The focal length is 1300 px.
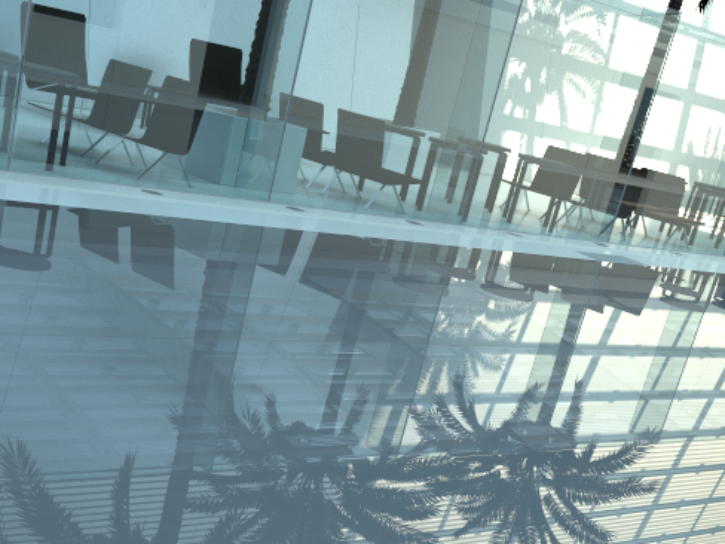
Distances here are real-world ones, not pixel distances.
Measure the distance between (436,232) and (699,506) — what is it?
809 centimetres

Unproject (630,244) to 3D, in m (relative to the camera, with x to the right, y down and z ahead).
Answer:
(3.35, -0.28, 17.24)

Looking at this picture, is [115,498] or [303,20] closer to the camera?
[115,498]

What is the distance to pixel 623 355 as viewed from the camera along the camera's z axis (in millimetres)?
9293

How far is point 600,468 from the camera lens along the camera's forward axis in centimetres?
609

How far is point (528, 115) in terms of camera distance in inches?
594

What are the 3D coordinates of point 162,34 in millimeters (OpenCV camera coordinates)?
(-1671, -1908, 11441)

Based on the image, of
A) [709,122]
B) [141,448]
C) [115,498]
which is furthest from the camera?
[709,122]

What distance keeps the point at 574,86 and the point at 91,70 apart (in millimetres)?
6350

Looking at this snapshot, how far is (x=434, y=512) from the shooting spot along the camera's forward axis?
4853 millimetres

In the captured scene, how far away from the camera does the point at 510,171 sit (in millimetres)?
15146

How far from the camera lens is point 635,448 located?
6662mm

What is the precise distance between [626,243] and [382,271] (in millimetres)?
7345

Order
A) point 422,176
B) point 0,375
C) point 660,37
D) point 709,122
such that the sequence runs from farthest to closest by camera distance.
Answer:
point 709,122
point 660,37
point 422,176
point 0,375

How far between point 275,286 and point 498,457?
3212mm

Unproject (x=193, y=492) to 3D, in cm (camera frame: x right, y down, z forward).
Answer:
(-58, 74, 442)

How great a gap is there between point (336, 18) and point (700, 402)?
5.88 metres

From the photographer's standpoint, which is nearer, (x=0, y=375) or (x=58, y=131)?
(x=0, y=375)

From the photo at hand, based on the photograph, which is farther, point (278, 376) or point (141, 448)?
point (278, 376)

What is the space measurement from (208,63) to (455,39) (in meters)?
3.09

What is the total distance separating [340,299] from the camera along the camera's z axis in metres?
8.84

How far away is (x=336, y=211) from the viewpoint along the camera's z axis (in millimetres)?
13329

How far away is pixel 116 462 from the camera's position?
4524mm
